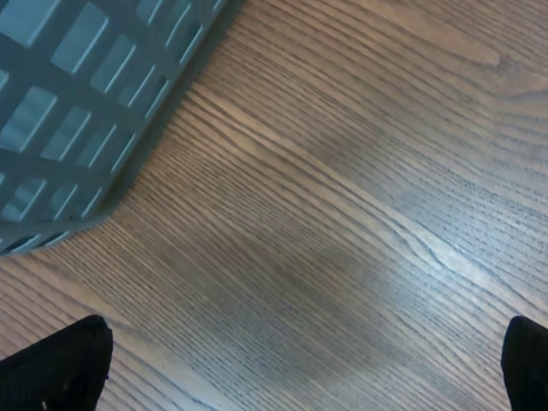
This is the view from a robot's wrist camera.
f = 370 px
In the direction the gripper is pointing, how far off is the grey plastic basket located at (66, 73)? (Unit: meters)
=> 0.077 m
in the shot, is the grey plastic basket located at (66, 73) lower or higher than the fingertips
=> higher
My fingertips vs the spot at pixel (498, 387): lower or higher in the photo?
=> higher
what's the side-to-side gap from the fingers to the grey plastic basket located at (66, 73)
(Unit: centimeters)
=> left by 8.9 cm
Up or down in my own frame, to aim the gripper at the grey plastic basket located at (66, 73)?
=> up
